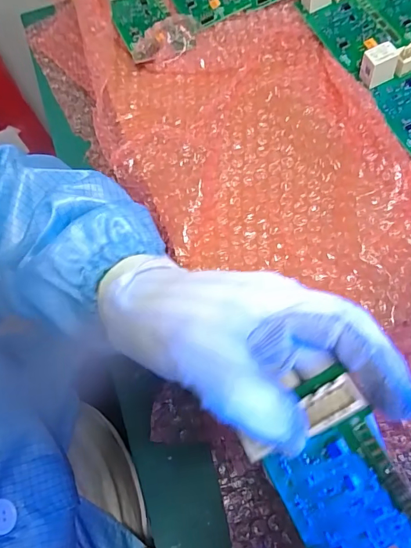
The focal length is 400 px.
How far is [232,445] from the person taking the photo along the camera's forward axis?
26.9cm

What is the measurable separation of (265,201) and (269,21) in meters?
0.172

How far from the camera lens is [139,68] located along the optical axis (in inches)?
15.07

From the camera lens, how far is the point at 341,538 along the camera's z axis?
0.162 meters

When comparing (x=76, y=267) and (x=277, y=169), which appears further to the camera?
(x=277, y=169)

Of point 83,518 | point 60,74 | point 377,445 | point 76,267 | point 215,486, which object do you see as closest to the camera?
point 377,445

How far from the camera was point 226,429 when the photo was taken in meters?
0.274

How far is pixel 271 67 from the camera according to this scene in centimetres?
35.3

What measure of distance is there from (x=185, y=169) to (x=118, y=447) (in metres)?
0.330

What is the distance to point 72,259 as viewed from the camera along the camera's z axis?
23.7 cm

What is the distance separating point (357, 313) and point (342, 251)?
10.9cm

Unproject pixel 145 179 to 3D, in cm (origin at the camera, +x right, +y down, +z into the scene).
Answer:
(-4.2, -6.6, 30.1)

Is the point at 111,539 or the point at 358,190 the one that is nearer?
the point at 358,190

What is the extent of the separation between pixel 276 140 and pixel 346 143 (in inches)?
2.31

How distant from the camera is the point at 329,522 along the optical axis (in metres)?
0.166

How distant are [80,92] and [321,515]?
41.9 cm

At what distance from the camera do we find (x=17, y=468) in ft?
0.840

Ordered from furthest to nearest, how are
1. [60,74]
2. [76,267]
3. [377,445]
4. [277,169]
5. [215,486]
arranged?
[60,74] > [277,169] > [215,486] > [76,267] > [377,445]

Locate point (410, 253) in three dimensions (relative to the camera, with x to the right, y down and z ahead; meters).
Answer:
(0.140, -0.012, 0.272)

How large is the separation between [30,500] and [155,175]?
0.766 feet

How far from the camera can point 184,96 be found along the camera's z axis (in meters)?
0.360

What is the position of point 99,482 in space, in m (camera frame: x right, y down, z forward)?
(-0.104, 0.210, 0.390)

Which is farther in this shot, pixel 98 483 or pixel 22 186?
pixel 98 483
